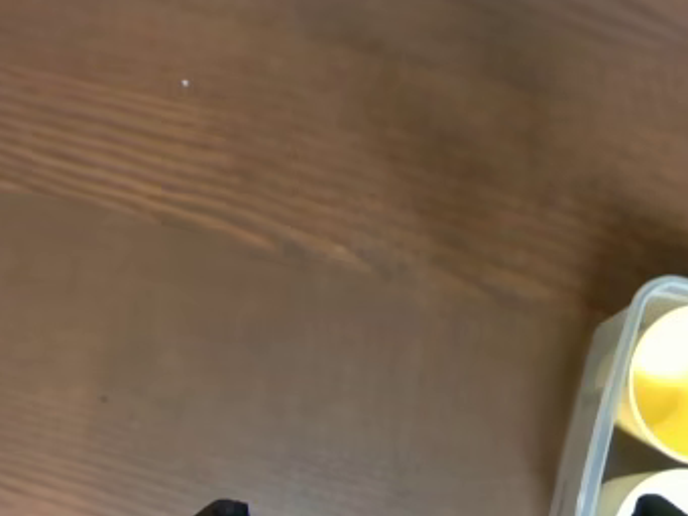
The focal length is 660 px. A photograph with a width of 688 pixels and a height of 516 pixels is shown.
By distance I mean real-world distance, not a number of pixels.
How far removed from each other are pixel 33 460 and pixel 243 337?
13.9cm

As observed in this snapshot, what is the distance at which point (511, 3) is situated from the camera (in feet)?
1.469

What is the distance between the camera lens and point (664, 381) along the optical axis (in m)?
0.330

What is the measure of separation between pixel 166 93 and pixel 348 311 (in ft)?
0.604

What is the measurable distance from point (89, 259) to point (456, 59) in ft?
0.875

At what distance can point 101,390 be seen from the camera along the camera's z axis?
40.5 centimetres

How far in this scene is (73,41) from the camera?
45.6cm

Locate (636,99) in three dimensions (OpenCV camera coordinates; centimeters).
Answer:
(19.8, -10.7, 42.8)

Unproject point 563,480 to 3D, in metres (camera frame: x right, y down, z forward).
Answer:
(0.131, 0.133, 0.371)

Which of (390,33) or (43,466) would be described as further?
(390,33)

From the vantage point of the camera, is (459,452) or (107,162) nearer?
(459,452)

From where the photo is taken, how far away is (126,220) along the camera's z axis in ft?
1.401

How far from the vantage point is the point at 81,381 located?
16.00 inches

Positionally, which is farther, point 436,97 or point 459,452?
point 436,97

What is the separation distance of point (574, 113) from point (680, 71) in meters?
0.084

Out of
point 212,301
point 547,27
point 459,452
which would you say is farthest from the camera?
point 547,27

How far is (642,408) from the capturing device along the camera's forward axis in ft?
1.121

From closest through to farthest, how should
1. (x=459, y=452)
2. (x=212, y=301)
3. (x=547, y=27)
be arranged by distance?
(x=459, y=452) < (x=212, y=301) < (x=547, y=27)

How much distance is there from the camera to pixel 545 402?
1.274 ft

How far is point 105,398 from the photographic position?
1.324ft

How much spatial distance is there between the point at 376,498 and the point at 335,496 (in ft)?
0.078

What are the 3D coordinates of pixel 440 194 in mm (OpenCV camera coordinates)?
(63, -40, 421)

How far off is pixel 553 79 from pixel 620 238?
0.117 meters
